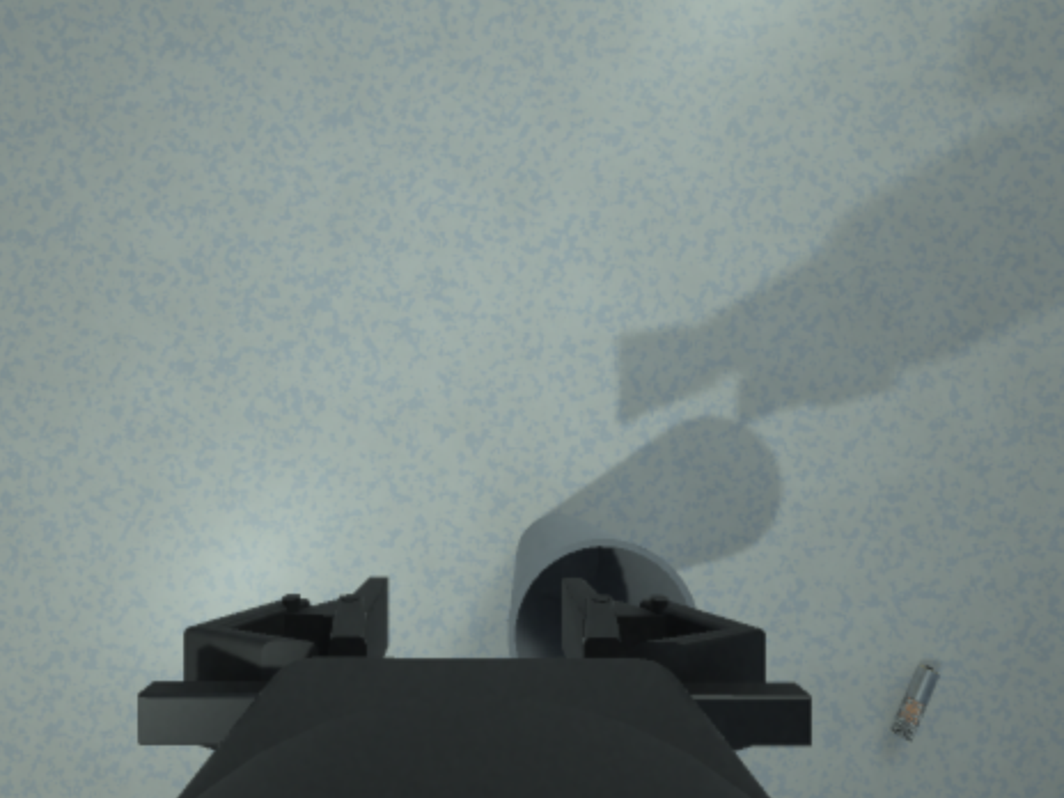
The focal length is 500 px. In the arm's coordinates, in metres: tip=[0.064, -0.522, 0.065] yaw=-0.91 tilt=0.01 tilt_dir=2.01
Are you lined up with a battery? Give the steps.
Battery: at (916, 702)
Going straight down, the gripper lands at: (478, 514)
Offset right in the image: about 0.264 m
Offset up in the image: about -0.110 m
Image right, in the arm's axes = (cos(yaw), sin(yaw)) = (cos(-0.91), sin(-0.91)) = (0.614, -0.790)
Image up, in the arm's axes = (-sin(yaw), cos(yaw)) = (0.790, 0.614)
Move = offset right * image right + offset up * image up = 0.264 * (0.614, -0.790) + (-0.110) * (0.790, 0.614) = (0.075, -0.276) m
Goal = tip + move = (0.064, -0.522) + (0.075, -0.276) = (0.139, -0.798) m
Length of the move = sqrt(0.075^2 + (-0.276)^2) = 0.286 m
Lined up (within 0.02 m)? 0.286 >= 0.02, so no
